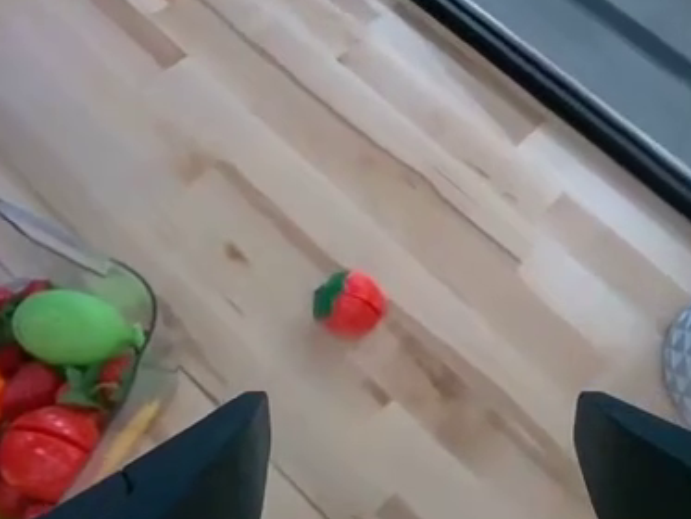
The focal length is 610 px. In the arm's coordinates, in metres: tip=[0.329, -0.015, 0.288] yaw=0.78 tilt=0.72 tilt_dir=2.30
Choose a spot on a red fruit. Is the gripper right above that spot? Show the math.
Red fruit: at (34, 384)
Spot straight below the gripper: (377, 503)
Error right in the picture ≈ -0.211 m
Error up in the picture ≈ 0.065 m
Picture right, in the arm's axes = (cos(yaw), sin(yaw)) = (cos(0.78), sin(0.78)) = (0.711, 0.703)
Picture up, in the arm's axes = (-sin(yaw), cos(yaw)) = (-0.703, 0.711)
Move = error right × picture right + error up × picture up = -0.211 × (0.711, 0.703) + 0.065 × (-0.703, 0.711) = (-0.196, -0.102) m
New position = tip + move = (0.329, -0.015) + (-0.196, -0.102) = (0.133, -0.117) m
Length of the move = √((-0.196)² + (-0.102)²) = 0.221 m
Lined up (within 0.02 m)? 0.221 ≥ 0.02, so no
